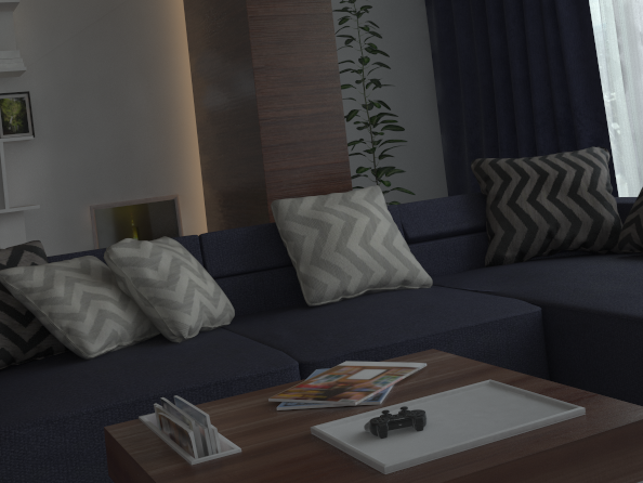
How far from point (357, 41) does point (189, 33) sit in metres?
1.10

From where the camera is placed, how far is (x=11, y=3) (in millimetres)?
4986

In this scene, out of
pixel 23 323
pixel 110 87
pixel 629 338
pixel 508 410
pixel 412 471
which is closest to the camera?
pixel 412 471

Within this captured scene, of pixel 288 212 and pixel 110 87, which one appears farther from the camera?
pixel 110 87

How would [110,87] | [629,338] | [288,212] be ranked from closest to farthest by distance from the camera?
[629,338] < [288,212] < [110,87]

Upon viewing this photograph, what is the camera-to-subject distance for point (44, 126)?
5350mm

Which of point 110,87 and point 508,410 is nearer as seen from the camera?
point 508,410

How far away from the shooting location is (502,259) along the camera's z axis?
12.6 ft

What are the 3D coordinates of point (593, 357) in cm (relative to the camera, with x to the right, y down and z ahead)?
(81, 34, 288)

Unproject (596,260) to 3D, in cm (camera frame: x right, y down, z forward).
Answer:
(103, 7, 356)

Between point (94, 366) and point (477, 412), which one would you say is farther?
point (94, 366)

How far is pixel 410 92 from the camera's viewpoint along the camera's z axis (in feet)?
20.0

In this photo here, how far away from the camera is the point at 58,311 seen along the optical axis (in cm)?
298

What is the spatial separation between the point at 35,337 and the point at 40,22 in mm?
2753

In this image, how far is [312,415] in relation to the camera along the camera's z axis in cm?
198

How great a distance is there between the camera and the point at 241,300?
11.7 ft

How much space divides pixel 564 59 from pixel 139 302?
9.21 feet

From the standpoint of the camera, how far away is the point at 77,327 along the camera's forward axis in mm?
2950

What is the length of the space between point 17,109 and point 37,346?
2.52 meters

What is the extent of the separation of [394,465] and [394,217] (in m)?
2.30

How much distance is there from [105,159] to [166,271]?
251cm

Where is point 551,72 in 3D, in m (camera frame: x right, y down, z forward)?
(1.24, -0.90, 5.03)

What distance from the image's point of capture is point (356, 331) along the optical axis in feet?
9.60
